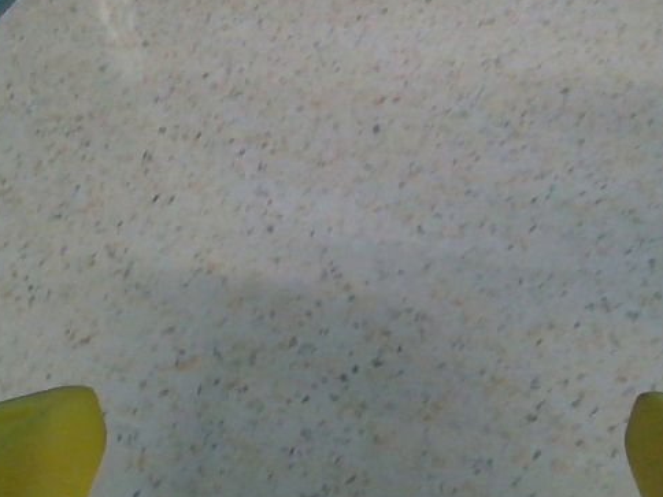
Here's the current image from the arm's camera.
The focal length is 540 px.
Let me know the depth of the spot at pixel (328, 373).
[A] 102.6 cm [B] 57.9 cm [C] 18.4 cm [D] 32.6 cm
[C]

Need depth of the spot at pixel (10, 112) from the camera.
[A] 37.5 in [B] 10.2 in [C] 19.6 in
[B]

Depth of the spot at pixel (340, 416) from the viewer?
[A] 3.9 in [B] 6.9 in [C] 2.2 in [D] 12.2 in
[B]

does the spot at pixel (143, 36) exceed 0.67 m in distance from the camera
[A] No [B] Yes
[A]

